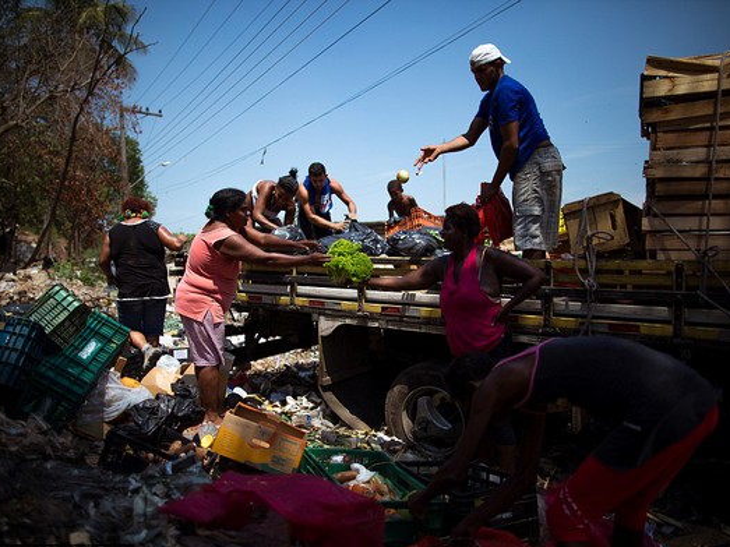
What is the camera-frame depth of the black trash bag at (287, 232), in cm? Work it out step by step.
Edge pixels: (271, 233), (303, 233)
Real size across the line of sight ≈ 35.3 cm
Size in pixels = 303 − 271 = 32 px
Focal length ≈ 580 px
Depth = focal length × real size / size in pixels = 580 × 35.3 / 32 = 639.8 cm
